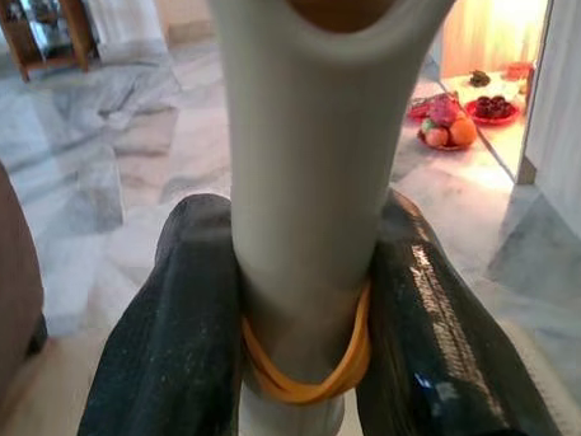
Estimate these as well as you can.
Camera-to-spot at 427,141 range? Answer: approx. 1.458 meters
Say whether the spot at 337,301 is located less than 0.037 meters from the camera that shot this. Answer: no
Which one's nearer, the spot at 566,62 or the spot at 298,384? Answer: the spot at 298,384
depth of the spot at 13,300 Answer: approx. 0.877 meters
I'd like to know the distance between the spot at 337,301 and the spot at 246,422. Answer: approx. 0.036 meters
